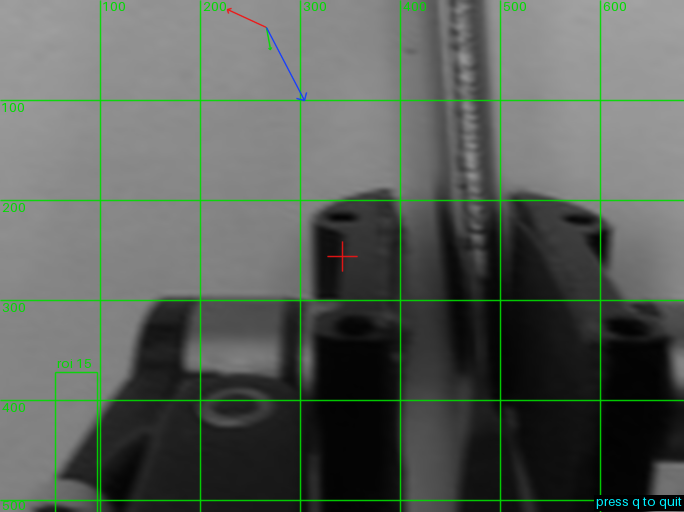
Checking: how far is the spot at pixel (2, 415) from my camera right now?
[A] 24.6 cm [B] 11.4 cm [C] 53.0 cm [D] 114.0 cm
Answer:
[B] 11.4 cm
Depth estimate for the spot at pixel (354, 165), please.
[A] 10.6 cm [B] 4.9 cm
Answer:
[A] 10.6 cm
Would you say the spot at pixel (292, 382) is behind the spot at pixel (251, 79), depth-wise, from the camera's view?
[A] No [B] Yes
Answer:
[A] No
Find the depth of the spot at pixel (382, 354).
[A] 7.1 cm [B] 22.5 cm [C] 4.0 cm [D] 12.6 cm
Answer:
[A] 7.1 cm
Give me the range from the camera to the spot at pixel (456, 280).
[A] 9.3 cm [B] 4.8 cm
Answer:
[A] 9.3 cm
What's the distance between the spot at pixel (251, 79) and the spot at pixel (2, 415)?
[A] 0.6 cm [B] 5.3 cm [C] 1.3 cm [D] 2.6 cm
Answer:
[B] 5.3 cm
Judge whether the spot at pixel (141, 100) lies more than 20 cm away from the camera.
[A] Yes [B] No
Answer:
[B] No
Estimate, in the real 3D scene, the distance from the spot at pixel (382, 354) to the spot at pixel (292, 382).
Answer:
0.8 cm
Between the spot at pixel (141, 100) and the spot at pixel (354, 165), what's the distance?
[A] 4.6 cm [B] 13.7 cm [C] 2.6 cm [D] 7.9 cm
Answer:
[C] 2.6 cm
